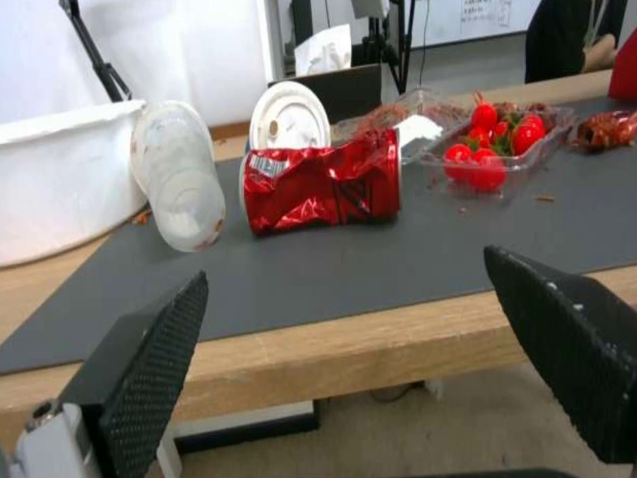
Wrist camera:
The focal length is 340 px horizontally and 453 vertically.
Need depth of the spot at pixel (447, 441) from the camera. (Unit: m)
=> approximately 1.007 m
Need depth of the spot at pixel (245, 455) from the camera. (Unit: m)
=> approximately 1.067 m
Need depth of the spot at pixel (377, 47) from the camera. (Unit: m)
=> approximately 2.038 m
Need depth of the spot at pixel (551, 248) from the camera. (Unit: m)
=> approximately 0.226 m
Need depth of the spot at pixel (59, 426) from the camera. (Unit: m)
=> approximately 0.061 m
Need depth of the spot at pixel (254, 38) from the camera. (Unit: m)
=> approximately 0.696 m
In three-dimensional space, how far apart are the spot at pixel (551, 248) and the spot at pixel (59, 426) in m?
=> approximately 0.265 m
